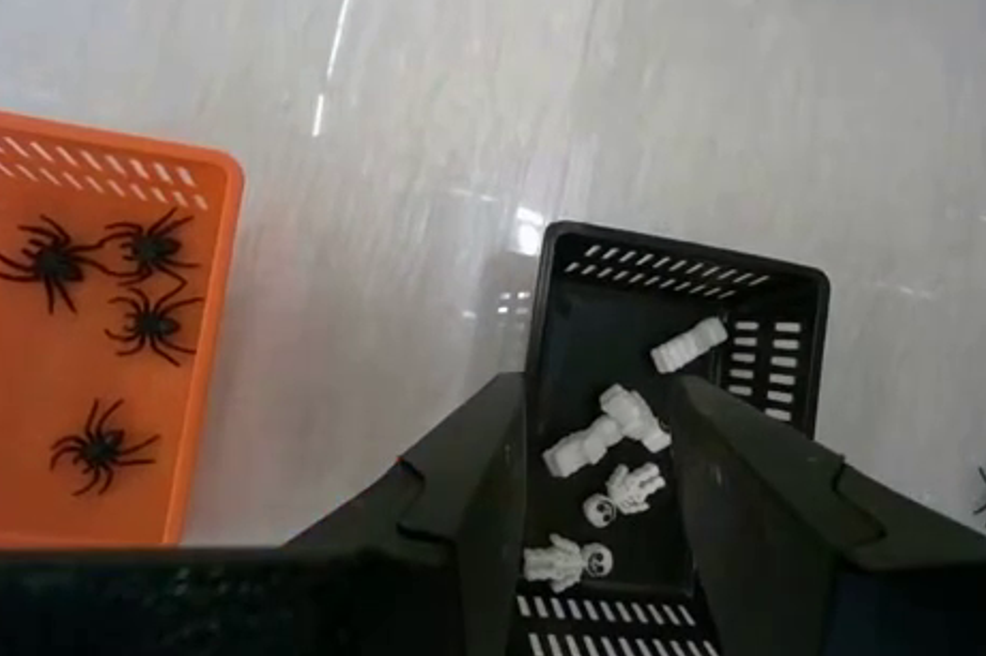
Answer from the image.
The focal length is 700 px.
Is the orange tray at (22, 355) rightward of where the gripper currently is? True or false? false
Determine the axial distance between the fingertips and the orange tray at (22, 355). 4.8 inches
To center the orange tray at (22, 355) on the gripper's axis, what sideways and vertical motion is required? left by 7.6 inches, down by 2.0 inches
